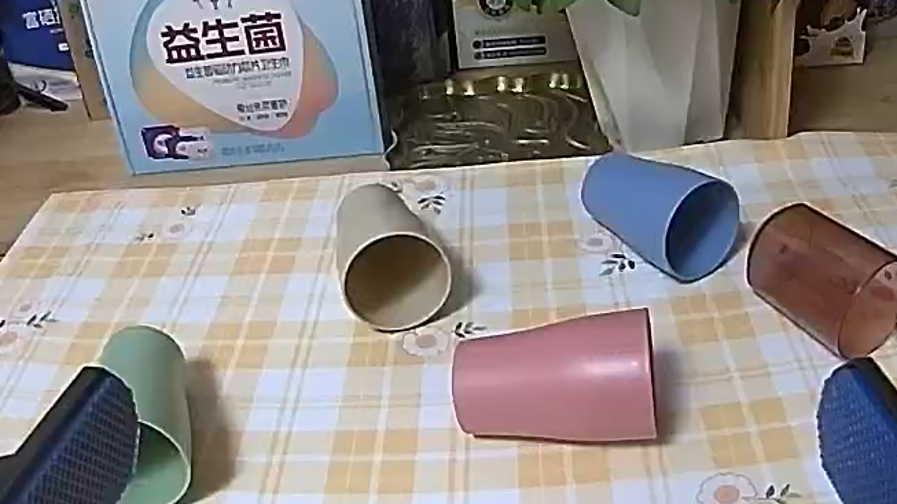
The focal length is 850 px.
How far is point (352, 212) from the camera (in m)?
0.583
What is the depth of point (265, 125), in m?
0.814
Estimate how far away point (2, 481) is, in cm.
7.9
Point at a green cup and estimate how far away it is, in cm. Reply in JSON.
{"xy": [138, 356], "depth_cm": 45.3}
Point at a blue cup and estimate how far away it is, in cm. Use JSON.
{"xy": [672, 213], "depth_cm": 53.7}
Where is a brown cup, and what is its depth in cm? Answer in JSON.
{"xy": [818, 269], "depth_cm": 48.1}
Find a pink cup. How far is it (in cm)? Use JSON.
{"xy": [558, 381], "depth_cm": 42.1}
